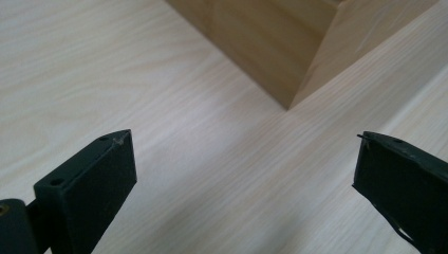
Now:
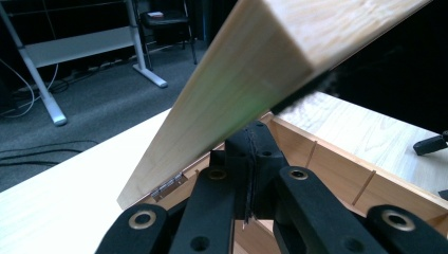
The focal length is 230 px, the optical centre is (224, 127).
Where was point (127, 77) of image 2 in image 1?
out of view
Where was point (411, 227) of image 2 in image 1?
on the gripper
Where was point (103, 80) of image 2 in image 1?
out of view
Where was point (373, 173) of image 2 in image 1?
out of view
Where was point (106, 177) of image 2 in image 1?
out of view
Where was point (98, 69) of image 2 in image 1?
out of view
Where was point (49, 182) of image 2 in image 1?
out of view
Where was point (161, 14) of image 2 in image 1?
out of view
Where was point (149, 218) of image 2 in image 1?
on the gripper
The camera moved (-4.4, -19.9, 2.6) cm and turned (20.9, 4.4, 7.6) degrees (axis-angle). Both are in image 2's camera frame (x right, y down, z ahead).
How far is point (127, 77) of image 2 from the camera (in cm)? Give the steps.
In image 1: out of view, so can't triangulate
Depth ≈ 203.9 cm
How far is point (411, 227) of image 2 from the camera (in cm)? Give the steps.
In image 1: it moves with the camera, so can't triangulate
Depth ≈ 5.5 cm
